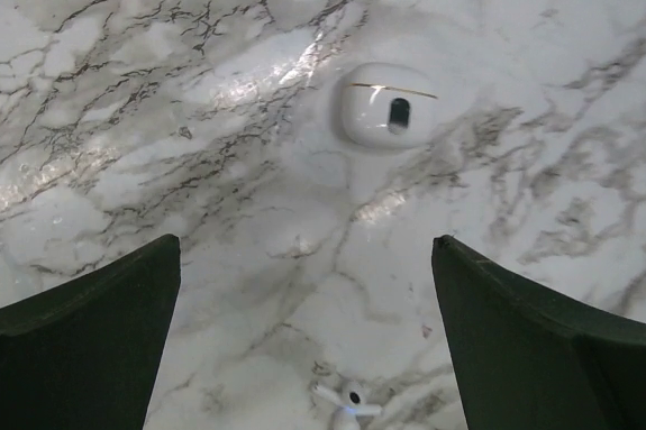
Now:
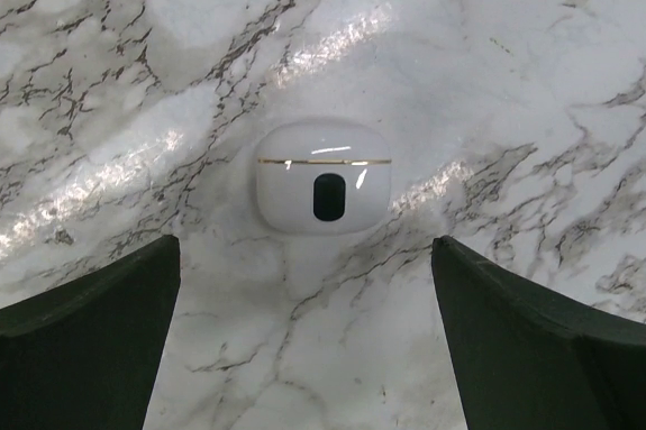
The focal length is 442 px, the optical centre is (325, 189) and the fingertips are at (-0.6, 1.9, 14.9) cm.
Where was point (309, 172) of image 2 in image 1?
[388, 95]
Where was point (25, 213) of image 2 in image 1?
[157, 109]
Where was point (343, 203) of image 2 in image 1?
[407, 121]
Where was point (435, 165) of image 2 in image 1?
[457, 113]
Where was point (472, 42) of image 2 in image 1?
[485, 30]
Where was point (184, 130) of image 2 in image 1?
[288, 61]
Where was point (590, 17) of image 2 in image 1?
[557, 25]
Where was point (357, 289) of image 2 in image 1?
[398, 201]
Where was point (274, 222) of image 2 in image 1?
[354, 134]
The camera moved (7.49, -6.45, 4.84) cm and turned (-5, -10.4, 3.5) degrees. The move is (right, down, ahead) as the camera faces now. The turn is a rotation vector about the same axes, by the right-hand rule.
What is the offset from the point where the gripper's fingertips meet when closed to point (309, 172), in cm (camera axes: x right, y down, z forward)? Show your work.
Same point in image 1: (388, 95)
Lens distortion: small
With the camera's turn undone = (388, 95) rotated by (5, 10.4, -3.5) degrees = (468, 42)
Disparity in x = 468 - 309 = 159 px
Pixels from centre = 468 - 325 = 143 px
Depth = (focal length * move right - pixels from centre * move ahead) / disparity = (442 * 7.49 - 143 * 4.84) / 159 = (3310.58 - 692.12) / 159 = 2618.46 / 159 = 16.5 cm
Right of the camera = (x - centre x) * depth / focal length = (309 - 325) * 16.5 / 442 = -0.6 cm
Down from the camera = (y - centre y) * depth / focal length = (172 - 189) * 16.5 / 442 = -0.6 cm
From the fingertips = (right, down, depth) - fingertips = (-0.6, -0.6, 16.5) - (-0.6, 1.9, 14.9) = (0.0, -2.5, 1.6) cm
Would closing now pinch that exact spot? no
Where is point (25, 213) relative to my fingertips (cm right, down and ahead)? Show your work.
Same point in image 1: (157, 109)
Lens distortion: small
With the camera's turn undone = (157, 109) rotated by (5, 10.4, -3.5) degrees = (236, 81)
Disparity in x = 236 - 25 = 211 px
Pixels from centre = 236 - 325 = -89 px
Depth = (focal length * move right - pixels from centre * move ahead) / disparity = (442 * 7.49 - (-89) * 4.84) / 211 = (3310.58 - (-430.76)) / 211 = 3741.34 / 211 = 17.7 cm
Right of the camera ~ -12.2 cm
Down from the camera ~ 1.0 cm
From the fingertips = (right, down, depth) - fingertips = (-12.2, 1.0, 17.7) - (-0.6, 1.9, 14.9) = (-11.6, -0.9, 2.8) cm
Would closing now pinch that exact spot? no
